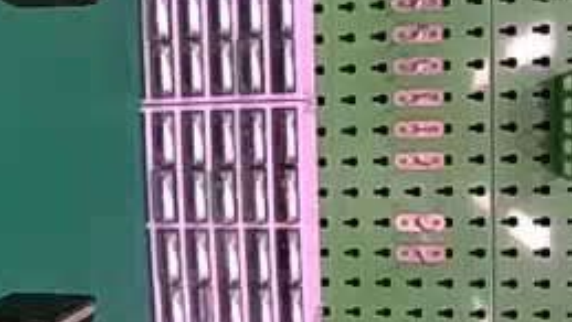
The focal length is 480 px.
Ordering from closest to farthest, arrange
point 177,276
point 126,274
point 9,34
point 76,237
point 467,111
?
1. point 9,34
2. point 76,237
3. point 126,274
4. point 177,276
5. point 467,111

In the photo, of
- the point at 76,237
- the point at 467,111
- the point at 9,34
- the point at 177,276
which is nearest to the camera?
the point at 9,34

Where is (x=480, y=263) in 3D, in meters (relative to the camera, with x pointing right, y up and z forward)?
(0.309, -0.163, 0.743)

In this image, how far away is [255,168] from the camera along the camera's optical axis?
0.637 meters

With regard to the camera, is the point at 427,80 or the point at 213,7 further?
the point at 427,80

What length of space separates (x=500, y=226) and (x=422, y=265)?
0.137 meters

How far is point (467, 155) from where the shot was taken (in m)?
0.735

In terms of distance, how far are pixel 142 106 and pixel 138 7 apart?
0.135 m

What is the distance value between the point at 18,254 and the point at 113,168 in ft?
0.574

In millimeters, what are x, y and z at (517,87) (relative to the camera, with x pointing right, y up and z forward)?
(359, 115, 714)

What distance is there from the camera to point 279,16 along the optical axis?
2.043 feet

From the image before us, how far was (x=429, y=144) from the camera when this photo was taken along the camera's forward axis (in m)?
0.744

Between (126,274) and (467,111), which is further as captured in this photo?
(467,111)

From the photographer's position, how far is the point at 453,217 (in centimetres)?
74.5

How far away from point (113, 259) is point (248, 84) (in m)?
0.276

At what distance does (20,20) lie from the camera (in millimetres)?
441

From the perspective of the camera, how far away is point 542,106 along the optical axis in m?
0.709

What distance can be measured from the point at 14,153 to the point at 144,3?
0.306 metres

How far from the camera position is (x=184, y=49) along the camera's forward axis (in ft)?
2.137

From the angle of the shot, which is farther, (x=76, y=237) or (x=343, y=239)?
(x=343, y=239)

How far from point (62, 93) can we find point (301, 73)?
0.285m

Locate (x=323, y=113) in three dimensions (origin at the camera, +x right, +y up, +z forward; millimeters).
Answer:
(62, 77, 771)

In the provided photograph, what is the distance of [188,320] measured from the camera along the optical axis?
0.673 meters
